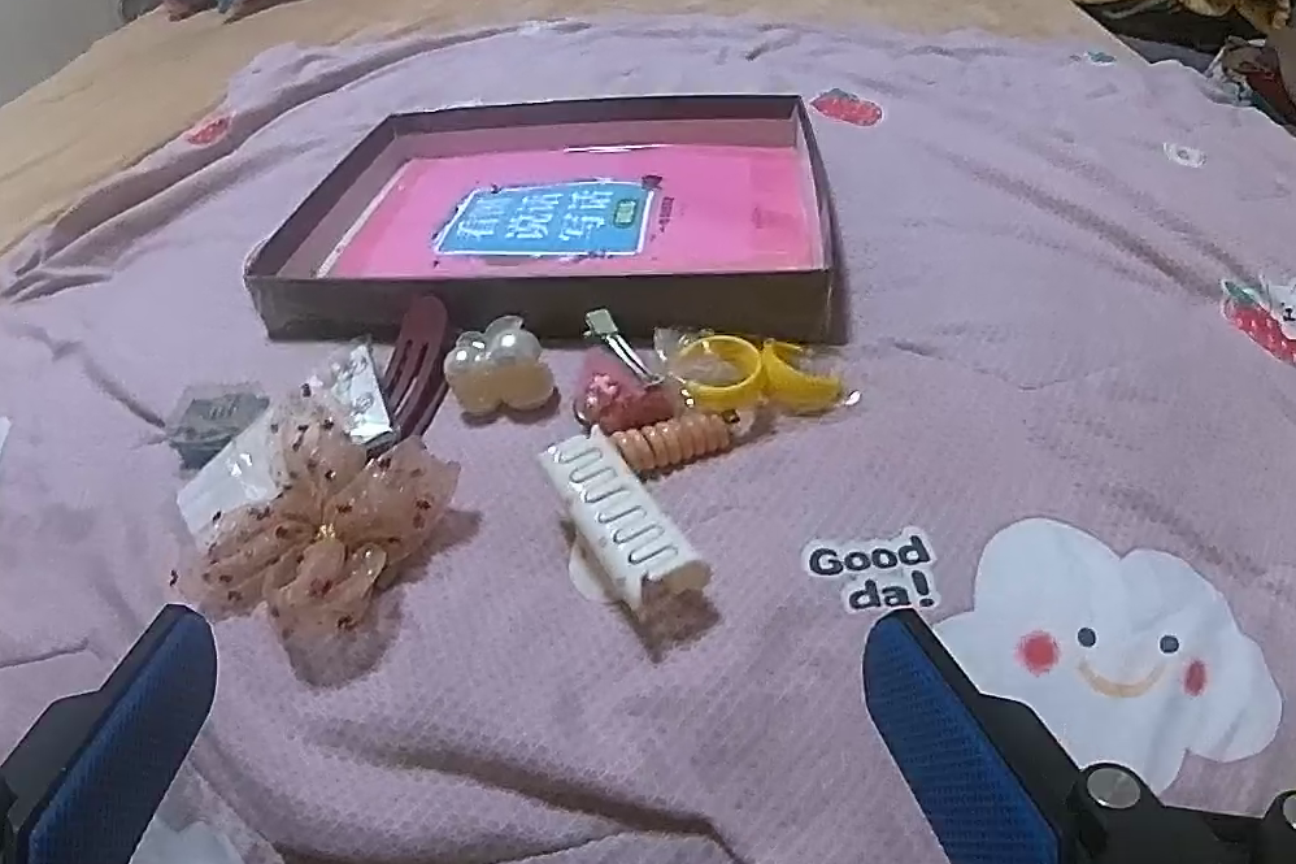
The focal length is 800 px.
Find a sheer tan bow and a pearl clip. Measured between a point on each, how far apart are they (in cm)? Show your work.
Sheer tan bow: pixel (322, 537), depth ≈ 29.2 cm
Pearl clip: pixel (498, 368), depth ≈ 34.0 cm
Difference across the image ≈ 9.2 cm
Depth difference = 34.0 − 29.2 = 4.8 cm
Total distance = √(difference across the image² + depth difference²) = √(9.2² + 4.8²) = 10.4 cm
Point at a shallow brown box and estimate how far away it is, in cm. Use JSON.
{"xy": [549, 303], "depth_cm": 37.4}
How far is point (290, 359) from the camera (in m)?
0.409
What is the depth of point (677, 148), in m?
0.530
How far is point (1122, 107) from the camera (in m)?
0.512
